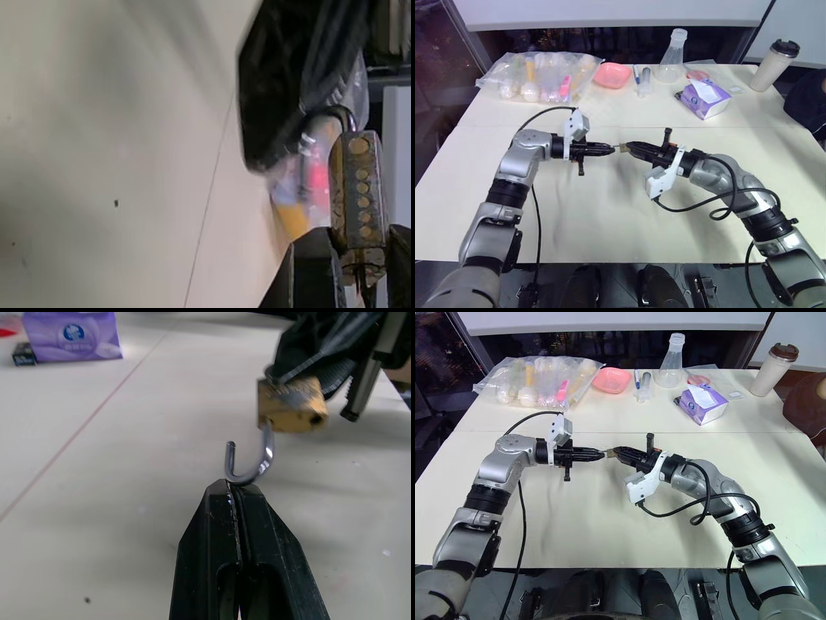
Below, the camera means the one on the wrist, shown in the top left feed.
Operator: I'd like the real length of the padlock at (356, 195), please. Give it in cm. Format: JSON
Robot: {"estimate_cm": 3.5}
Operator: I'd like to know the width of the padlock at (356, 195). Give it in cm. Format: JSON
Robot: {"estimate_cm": 1.1}
